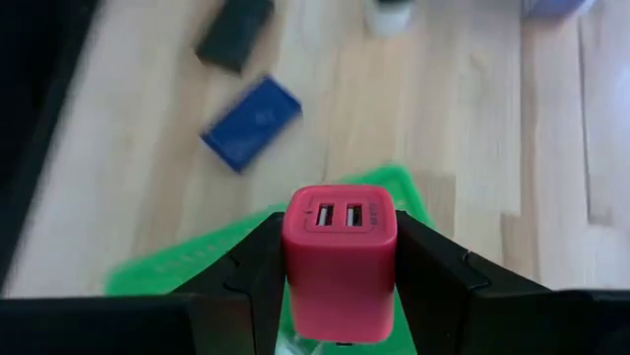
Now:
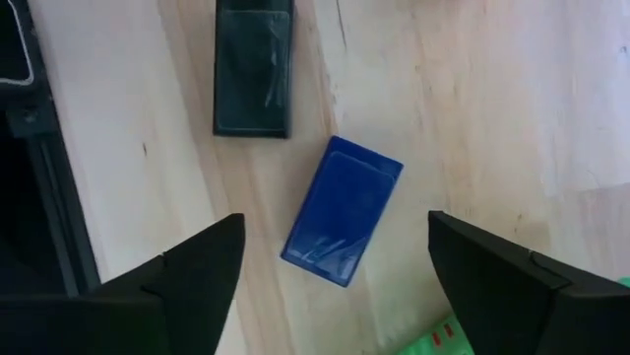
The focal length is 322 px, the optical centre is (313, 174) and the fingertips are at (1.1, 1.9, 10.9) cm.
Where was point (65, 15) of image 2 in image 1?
out of view
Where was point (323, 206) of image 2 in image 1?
[243, 112]
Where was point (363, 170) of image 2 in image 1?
[278, 97]
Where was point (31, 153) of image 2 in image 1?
[66, 28]
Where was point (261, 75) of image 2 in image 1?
[236, 29]
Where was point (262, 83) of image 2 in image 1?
[235, 36]
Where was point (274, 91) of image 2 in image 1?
[241, 43]
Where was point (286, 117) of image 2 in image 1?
[243, 62]
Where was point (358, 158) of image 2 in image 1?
[278, 90]
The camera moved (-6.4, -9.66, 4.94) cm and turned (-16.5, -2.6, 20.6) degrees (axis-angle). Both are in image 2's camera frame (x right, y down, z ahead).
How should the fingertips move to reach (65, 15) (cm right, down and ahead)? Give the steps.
Same point in image 1: out of view, so can't triangulate
Estimated depth ≈ 16.0 cm
Right of the camera ≈ -12.5 cm
Down from the camera ≈ -8.0 cm
Offset = (right, down, depth) - fingertips = (-12.5, -8.0, 16.0) - (1.1, 1.9, 10.9) = (-13.6, -9.9, 5.1) cm
Would the fingertips close on that exact spot? no
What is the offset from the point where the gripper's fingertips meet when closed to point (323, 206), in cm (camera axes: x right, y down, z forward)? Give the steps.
Same point in image 1: (243, 112)
Lens distortion: small
Without the rotation = (243, 112) rotated by (16.5, 2.6, -20.6) degrees = (216, 40)
Disparity in y = 40 - 206 = -166 px
Pixels from centre = 40 - 174 = -134 px
Depth = (focal length * move down - pixels from centre * move ahead) / disparity = (322 * (-9.66) - (-134) * 4.94) / (-166) = (-3110.52 - (-661.96)) / (-166) = -2448.56 / (-166) = 14.8 cm
Right of the camera = (x - centre x) * depth / focal length = (323 - 313) * 14.8 / 322 = 0.5 cm
Down from the camera = (y - centre y) * depth / focal length = (206 - 174) * 14.8 / 322 = 1.5 cm
Offset = (right, down, depth) - fingertips = (0.5, 1.5, 14.8) - (1.1, 1.9, 10.9) = (-0.6, -0.4, 3.9) cm
Would the fingertips close on that exact spot? no
